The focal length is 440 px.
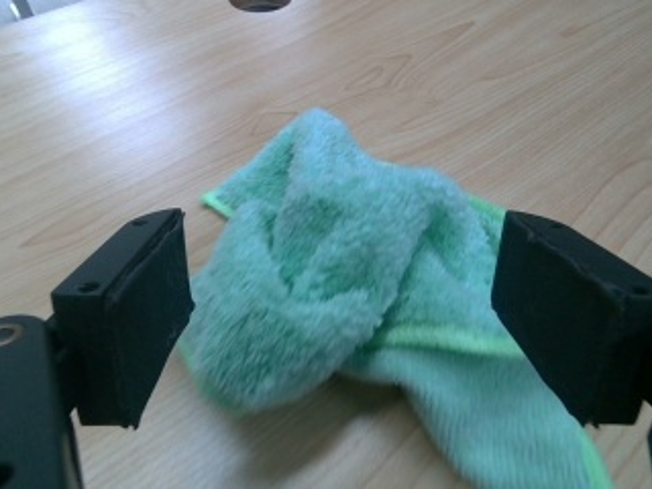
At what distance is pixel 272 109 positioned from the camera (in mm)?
258

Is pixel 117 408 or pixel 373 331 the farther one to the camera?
pixel 373 331

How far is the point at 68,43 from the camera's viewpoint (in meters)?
0.295

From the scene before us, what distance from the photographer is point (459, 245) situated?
0.514 ft

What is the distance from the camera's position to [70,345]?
0.070m

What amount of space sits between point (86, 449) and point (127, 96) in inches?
7.89

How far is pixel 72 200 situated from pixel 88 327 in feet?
0.556

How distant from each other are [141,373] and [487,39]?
0.323 metres

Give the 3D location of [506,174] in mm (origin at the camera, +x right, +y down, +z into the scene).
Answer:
(93, -37, 231)

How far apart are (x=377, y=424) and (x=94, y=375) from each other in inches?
4.27

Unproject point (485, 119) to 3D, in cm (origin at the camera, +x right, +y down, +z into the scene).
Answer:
(9.3, -7.3, 25.9)

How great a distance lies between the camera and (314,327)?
0.115 m

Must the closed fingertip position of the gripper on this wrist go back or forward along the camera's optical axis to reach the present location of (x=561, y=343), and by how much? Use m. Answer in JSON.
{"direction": "back", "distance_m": 0.028}

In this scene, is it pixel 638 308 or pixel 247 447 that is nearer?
pixel 638 308

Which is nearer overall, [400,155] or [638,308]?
[638,308]

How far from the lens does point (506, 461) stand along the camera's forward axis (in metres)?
0.139

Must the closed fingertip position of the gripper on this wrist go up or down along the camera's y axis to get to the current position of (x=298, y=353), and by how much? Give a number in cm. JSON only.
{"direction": "down", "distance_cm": 2.2}

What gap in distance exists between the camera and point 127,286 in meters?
0.074

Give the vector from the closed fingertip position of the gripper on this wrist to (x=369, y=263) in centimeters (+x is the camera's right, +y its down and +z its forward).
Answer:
(0.6, -0.1, 1.8)

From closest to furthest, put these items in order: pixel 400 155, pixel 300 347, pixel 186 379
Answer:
pixel 300 347 < pixel 186 379 < pixel 400 155

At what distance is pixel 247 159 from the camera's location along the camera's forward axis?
0.231 metres

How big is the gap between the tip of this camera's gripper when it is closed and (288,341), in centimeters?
2.5

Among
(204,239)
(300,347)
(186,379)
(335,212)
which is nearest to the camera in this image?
(300,347)

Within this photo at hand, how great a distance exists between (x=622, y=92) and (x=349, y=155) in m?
0.217

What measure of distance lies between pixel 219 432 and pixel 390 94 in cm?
21.1

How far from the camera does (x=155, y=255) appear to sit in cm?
8.5

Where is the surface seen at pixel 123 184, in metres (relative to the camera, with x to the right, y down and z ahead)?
(-0.102, -0.030, 0.219)
